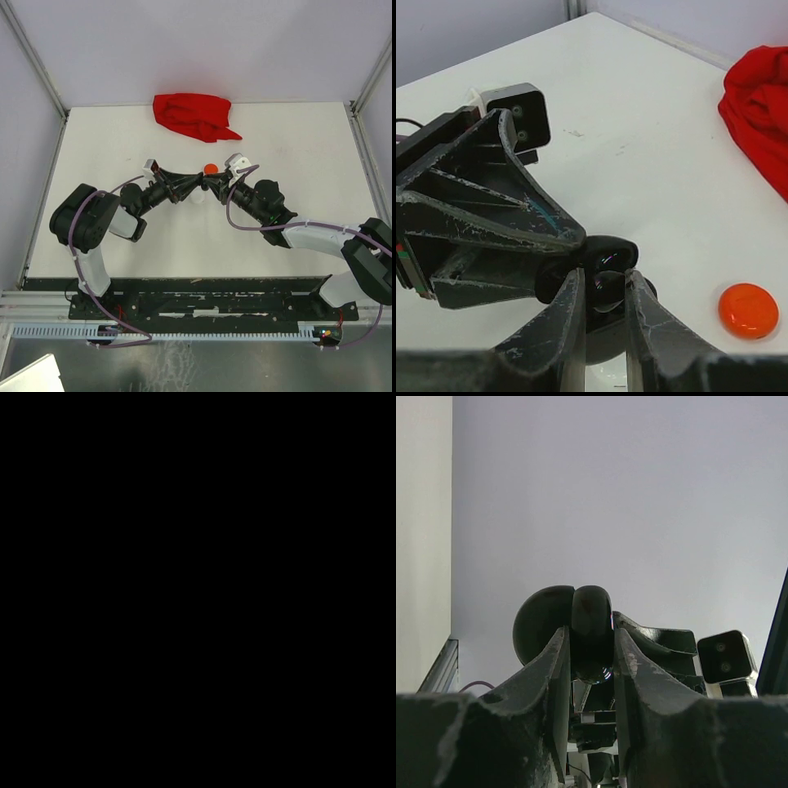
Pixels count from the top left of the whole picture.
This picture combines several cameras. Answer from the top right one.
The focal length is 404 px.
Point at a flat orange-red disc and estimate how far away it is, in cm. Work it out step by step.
Location: (748, 310)
Edges: (718, 311), (779, 311)
Apparent size = 779 - 718 = 61 px
Physical size ≈ 4.9 cm
Distance = focal length * physical size / apparent size = 404 * 4.9 / 61 = 32.5 cm
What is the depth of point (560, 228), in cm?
16.4
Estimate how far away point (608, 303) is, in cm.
15.6
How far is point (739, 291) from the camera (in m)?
0.340
